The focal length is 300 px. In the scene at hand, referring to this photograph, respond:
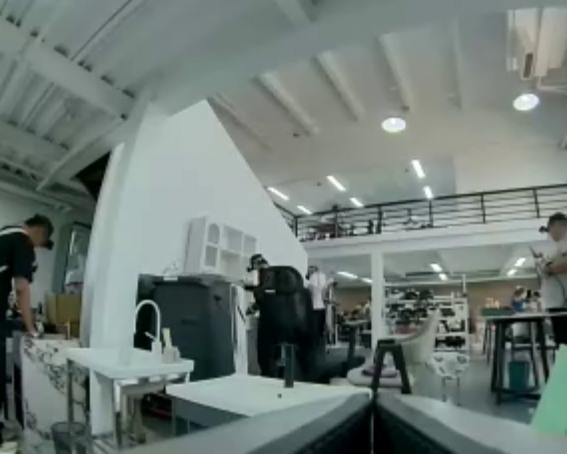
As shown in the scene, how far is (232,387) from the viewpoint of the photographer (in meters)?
1.202

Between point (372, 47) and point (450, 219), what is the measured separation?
4.098 m

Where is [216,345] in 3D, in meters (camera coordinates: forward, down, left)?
(2.155, 0.839, 0.510)

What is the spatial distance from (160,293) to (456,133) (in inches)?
269.10

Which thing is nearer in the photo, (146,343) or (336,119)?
(146,343)

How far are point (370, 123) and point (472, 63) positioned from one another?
3.015 meters

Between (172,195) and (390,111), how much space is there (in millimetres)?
5934

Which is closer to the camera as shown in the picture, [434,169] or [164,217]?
[164,217]

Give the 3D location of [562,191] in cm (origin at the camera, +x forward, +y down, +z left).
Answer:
(478.3, -93.4, -599.8)

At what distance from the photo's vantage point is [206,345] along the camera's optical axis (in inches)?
82.14

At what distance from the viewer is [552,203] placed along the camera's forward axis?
4.876 m

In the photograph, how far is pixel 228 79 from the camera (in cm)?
211.9

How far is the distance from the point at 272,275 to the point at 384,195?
6.026m

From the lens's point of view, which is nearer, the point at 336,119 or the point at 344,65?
the point at 344,65

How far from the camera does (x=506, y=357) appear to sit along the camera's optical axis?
2.134m

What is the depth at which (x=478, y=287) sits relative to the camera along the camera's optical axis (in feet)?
18.648

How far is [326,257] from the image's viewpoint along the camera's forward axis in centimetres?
700.0

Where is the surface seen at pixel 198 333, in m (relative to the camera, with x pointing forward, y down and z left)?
(2.112, 0.730, 0.619)

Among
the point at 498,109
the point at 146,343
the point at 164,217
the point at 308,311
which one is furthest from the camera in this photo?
the point at 498,109

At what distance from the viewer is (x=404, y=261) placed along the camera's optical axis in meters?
6.500

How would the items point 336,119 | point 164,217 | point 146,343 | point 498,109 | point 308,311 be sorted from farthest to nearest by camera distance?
1. point 336,119
2. point 498,109
3. point 164,217
4. point 146,343
5. point 308,311

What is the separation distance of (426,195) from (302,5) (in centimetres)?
608.5

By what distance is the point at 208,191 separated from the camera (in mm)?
4050
